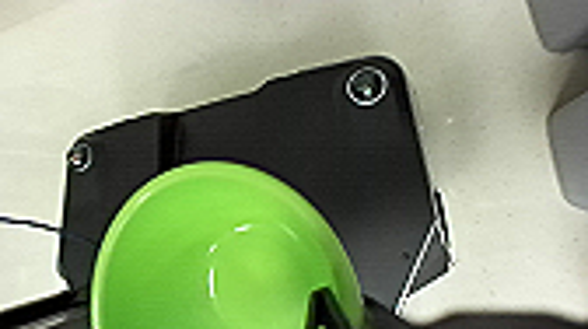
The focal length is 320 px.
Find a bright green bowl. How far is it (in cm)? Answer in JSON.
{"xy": [222, 250], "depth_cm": 17.2}
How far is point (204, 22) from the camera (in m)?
0.89
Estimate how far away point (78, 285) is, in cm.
55.5
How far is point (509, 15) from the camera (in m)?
0.65
